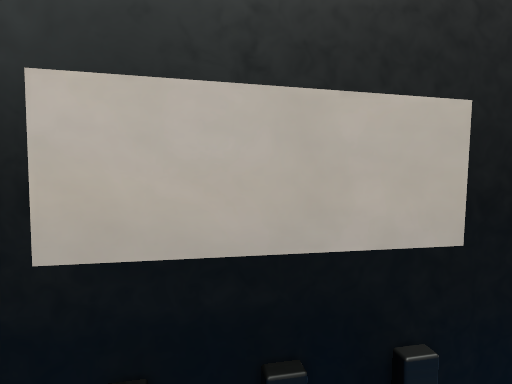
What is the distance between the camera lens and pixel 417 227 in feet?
2.021

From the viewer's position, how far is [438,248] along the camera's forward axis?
0.798 meters

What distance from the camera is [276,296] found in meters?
0.712

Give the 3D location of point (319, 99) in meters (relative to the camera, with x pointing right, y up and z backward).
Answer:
(0.115, 0.167, -0.553)

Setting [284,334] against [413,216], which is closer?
[413,216]

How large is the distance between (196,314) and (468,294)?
28.47 inches

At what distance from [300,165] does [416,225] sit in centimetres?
27.5

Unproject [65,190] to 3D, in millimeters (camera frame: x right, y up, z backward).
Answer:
(-296, 2, -476)

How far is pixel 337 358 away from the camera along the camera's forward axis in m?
0.758

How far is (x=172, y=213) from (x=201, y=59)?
0.338 metres

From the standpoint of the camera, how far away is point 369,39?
715 mm

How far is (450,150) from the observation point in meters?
0.620

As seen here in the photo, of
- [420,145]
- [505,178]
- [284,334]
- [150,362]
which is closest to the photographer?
[420,145]

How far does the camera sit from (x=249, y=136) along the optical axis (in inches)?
20.91

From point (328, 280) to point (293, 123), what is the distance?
401 mm

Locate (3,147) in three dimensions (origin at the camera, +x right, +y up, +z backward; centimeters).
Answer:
(-47.5, 8.4, -57.5)

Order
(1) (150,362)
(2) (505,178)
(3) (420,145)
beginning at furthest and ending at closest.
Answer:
1. (2) (505,178)
2. (1) (150,362)
3. (3) (420,145)

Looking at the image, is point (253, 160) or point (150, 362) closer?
point (253, 160)

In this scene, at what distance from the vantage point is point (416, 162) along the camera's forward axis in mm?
605

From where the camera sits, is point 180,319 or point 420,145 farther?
point 180,319

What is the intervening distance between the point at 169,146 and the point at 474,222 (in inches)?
31.67

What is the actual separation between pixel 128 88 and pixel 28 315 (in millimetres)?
492

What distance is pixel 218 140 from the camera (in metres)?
0.520
